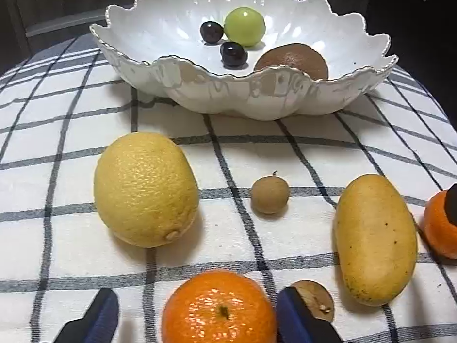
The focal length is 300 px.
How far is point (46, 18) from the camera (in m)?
0.631
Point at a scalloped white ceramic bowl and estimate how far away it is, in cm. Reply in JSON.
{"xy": [249, 95], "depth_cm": 17.3}
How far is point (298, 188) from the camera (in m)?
0.189
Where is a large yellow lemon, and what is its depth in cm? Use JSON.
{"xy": [146, 188], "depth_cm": 12.9}
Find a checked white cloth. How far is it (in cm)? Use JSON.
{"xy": [7, 226], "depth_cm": 17.2}
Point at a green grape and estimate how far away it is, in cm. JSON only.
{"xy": [244, 26], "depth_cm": 27.7}
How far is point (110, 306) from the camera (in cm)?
10.6
